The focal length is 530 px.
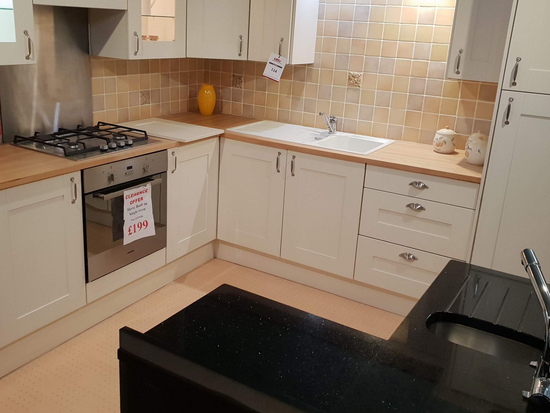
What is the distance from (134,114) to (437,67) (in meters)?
1.95

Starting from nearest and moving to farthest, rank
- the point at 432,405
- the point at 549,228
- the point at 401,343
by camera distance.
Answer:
the point at 432,405 < the point at 401,343 < the point at 549,228

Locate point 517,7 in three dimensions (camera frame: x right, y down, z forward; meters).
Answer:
(1.11, -0.91, 2.45)

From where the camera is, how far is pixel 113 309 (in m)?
3.00

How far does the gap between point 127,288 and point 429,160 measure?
1.86 meters

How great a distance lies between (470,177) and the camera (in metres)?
2.75

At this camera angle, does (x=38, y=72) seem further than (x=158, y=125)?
No

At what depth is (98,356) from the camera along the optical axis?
264 centimetres

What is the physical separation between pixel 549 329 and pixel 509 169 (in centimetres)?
179

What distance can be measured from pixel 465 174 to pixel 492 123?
0.96 feet

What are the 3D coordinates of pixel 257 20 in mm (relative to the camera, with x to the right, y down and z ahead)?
(-115, -1198, 3431)

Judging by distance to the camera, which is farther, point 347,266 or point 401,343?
point 347,266

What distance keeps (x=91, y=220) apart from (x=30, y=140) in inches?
21.0

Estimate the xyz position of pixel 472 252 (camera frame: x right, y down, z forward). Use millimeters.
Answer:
(1039, 239, 2822)

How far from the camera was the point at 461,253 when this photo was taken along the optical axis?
2.89 metres

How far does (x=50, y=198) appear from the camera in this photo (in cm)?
241

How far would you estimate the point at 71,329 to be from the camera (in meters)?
2.75

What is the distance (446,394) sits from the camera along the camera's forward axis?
1076 millimetres

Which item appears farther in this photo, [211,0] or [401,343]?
[211,0]

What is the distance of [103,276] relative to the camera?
2.81 m

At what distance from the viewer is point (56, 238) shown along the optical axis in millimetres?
2480

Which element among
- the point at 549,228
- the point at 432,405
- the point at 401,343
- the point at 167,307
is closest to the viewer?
the point at 432,405

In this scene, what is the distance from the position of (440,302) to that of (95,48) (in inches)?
97.0
